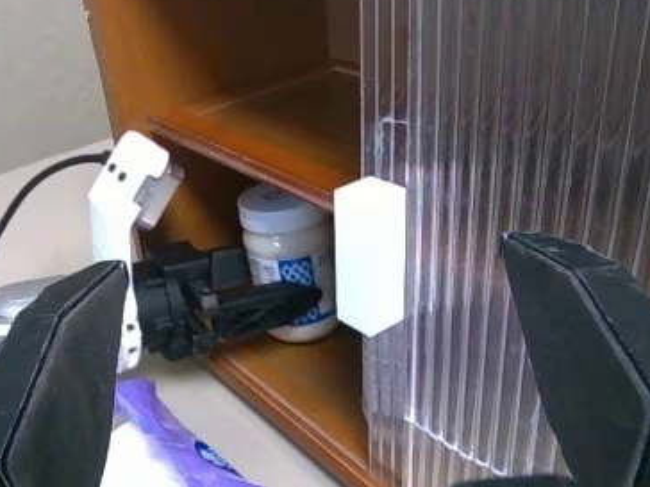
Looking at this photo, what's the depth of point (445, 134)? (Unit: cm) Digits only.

23.9

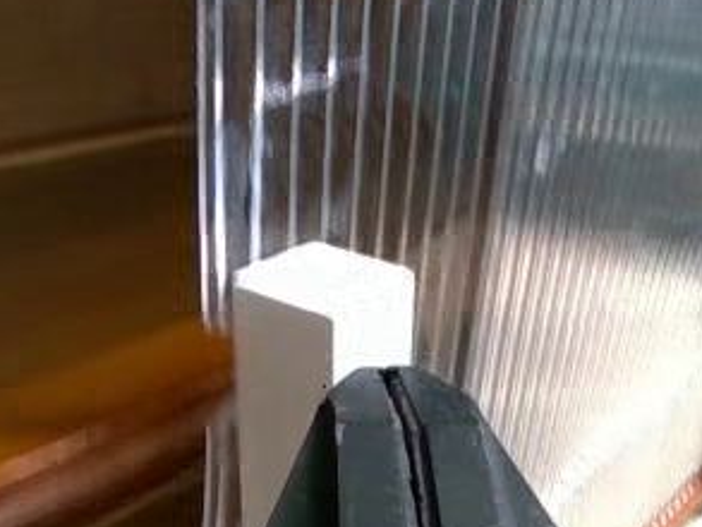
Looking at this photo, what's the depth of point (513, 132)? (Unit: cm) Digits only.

16.3

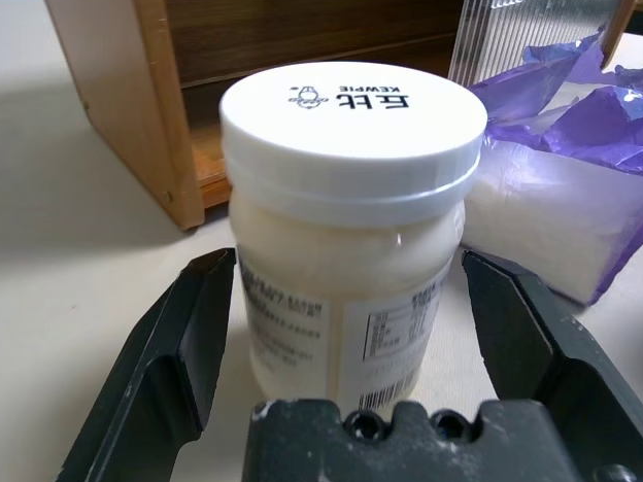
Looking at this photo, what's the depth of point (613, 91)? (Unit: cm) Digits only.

14.6

